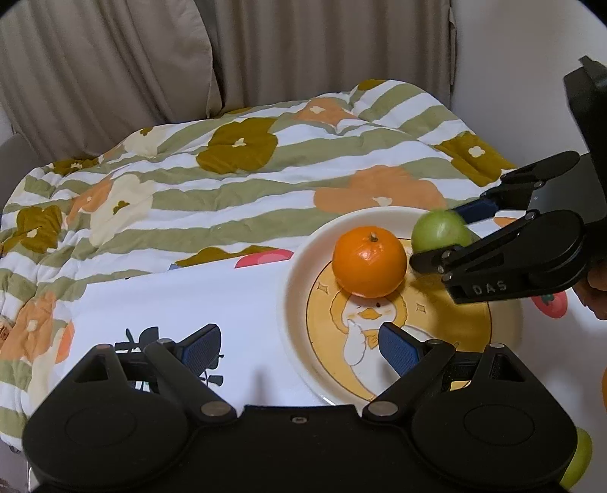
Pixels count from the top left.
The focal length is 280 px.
(1) What distance is the spot at pixel (403, 187) from the camera at?
Solution: 589 millimeters or so.
(2) What distance is the spot at pixel (452, 240) from the camera at?
Solution: 189 millimeters or so.
(3) What distance is the plate at (303, 250) from the camera at?
Solution: 240 millimeters or so.
(4) What distance is the spot at pixel (342, 77) from the camera at?
Solution: 1020 millimeters or so.
(5) What distance is the spot at pixel (355, 137) from the camera at?
Solution: 691 millimeters or so.
